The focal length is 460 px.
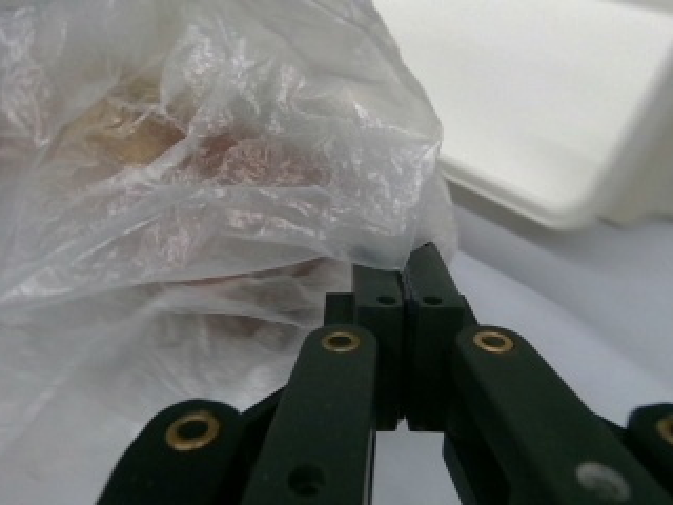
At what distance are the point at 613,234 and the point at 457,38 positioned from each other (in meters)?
0.138

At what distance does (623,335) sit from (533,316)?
27mm

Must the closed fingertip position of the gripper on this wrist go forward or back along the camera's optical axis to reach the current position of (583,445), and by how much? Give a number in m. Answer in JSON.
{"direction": "back", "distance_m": 0.061}

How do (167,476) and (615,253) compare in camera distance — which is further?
(615,253)

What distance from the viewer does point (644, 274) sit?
0.489 ft

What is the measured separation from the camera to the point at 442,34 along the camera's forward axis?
244 mm

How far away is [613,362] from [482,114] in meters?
0.119

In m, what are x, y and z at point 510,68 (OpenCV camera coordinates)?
(0.085, -0.090, 0.220)

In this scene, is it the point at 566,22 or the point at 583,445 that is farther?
the point at 566,22

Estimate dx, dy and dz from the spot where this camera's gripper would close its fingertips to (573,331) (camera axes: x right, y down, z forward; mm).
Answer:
(62, 18, 30)

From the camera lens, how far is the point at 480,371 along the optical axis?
0.066 meters

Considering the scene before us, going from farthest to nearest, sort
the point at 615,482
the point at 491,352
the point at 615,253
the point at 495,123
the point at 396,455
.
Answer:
the point at 495,123
the point at 615,253
the point at 396,455
the point at 491,352
the point at 615,482

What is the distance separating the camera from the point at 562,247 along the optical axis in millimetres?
160

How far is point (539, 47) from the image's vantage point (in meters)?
0.226

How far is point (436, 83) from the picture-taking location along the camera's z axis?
8.69 inches

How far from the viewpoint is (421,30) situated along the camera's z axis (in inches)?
9.82

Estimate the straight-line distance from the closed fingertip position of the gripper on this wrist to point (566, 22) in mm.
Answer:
209

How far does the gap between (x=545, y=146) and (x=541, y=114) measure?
2.0 cm

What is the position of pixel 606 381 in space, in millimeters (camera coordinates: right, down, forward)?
(80, 38, 132)

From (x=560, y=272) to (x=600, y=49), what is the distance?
0.135 meters

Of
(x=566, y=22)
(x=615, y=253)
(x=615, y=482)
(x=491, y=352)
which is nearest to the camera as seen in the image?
(x=615, y=482)

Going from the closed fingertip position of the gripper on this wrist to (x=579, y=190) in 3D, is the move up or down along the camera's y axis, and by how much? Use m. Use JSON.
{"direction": "up", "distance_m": 0.030}

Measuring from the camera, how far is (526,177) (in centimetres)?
17.8

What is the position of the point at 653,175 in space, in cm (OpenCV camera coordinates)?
(9.5, -2.3, 13.3)

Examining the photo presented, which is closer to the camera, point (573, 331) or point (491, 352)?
point (491, 352)

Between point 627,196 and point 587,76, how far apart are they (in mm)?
93

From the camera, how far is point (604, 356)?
5.35 inches
